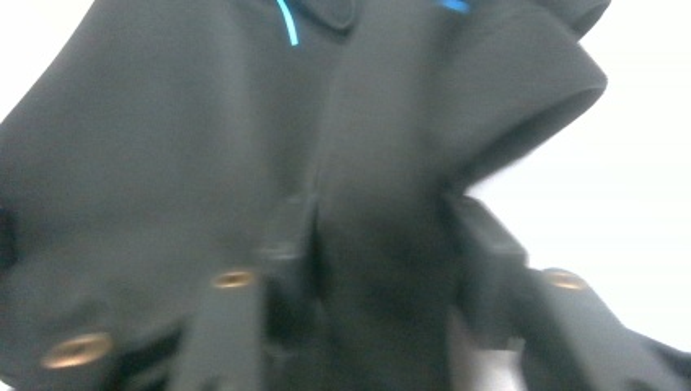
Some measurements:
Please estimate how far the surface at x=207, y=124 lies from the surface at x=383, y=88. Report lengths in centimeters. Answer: 8.5 centimeters
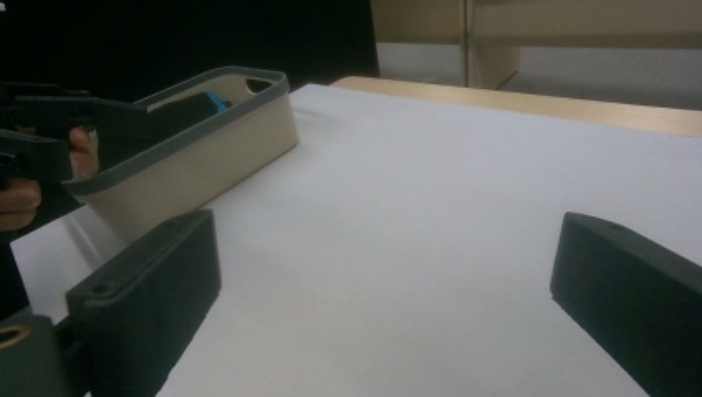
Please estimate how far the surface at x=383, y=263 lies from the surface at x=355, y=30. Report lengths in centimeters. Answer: 112.2 centimeters
